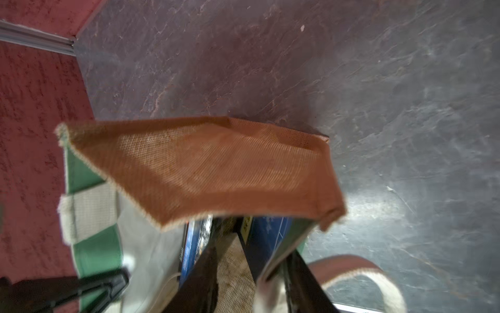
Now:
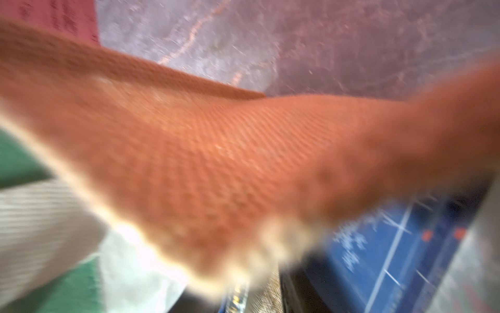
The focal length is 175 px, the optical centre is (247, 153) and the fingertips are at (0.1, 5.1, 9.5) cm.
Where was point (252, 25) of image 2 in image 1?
[189, 90]
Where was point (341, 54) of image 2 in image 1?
[241, 97]
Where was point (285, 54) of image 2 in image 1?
[212, 103]
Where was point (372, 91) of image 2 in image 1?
[263, 114]
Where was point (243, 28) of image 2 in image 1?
[185, 93]
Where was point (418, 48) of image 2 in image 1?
[275, 85]
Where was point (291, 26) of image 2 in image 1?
[211, 87]
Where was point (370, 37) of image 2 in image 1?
[252, 84]
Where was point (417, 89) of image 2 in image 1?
[282, 107]
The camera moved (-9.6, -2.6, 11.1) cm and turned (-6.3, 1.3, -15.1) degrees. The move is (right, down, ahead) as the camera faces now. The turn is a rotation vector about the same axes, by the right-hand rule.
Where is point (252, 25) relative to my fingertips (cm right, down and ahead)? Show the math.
Same point in image 1: (189, 90)
Lens distortion: small
Corrected for the turn = (189, 90) rotated by (6.3, -1.3, 15.1) degrees = (204, 52)
Disparity in x = 204 - 252 = -48 px
Pixels from centre = 204 - 247 = -43 px
Depth = (focal length * move right - pixels from centre * move ahead) / disparity = (175 * (-9.6) - (-43) * 11.1) / (-48) = (-1680 - (-477.3)) / (-48) = -1202.7 / (-48) = 25.1 cm
Right of the camera ~ 0.7 cm
Down from the camera ~ -17.2 cm
Offset = (right, down, depth) - fingertips = (0.7, -17.2, 25.1) - (0.1, 5.1, 9.5) = (0.6, -22.3, 15.6) cm
Would closing now pinch that exact spot? no
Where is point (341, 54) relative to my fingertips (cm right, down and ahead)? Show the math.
Same point in image 1: (241, 97)
Lens distortion: small
Corrected for the turn = (241, 97) rotated by (6.3, -1.3, 15.1) degrees = (255, 75)
Disparity in x = 255 - 341 = -86 px
Pixels from centre = 255 - 247 = 8 px
Depth = (focal length * move right - pixels from centre * move ahead) / disparity = (175 * (-9.6) - 8 * 11.1) / (-86) = (-1680 - 88.8) / (-86) = -1768.8 / (-86) = 20.6 cm
Right of the camera ~ 11.1 cm
Down from the camera ~ -10.8 cm
Offset = (right, down, depth) - fingertips = (11.1, -10.8, 20.6) - (0.1, 5.1, 9.5) = (11.0, -15.9, 11.1) cm
Would closing now pinch that exact spot? no
